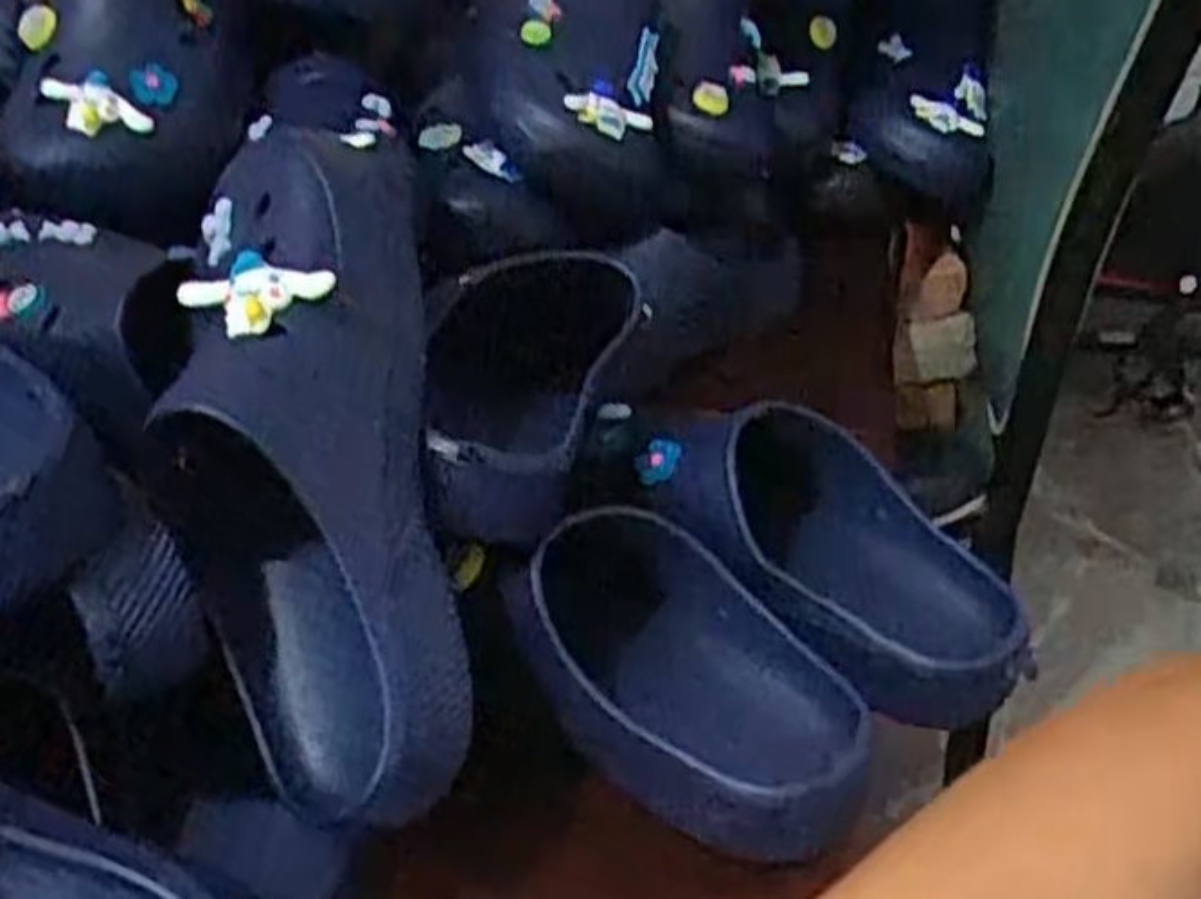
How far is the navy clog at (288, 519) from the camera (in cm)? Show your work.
Edges: (270, 130), (350, 824)
Real size: about 27.4 cm
Apparent size = sqrt((350 - 270)^2 + (824 - 130)^2) = 699 px
Focal length: about 1270 px
Depth = focal length * real size / apparent size = 1270 * 27.4 / 699 = 49.8 cm
